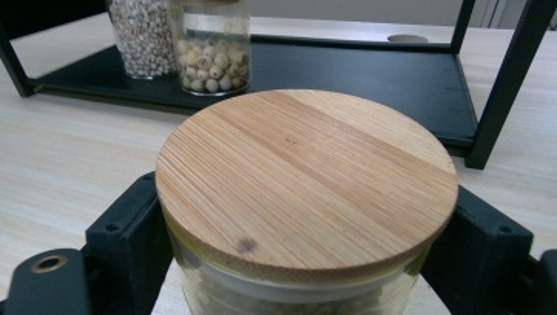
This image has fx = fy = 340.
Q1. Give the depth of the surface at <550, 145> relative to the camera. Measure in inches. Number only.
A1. 10.9

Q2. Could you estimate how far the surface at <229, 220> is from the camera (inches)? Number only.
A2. 2.5

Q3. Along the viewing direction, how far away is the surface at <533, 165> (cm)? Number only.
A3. 25.4

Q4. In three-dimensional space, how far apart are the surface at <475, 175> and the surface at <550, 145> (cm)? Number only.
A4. 8.4

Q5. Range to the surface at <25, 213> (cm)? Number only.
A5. 21.5

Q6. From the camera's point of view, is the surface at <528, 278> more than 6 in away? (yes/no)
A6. no

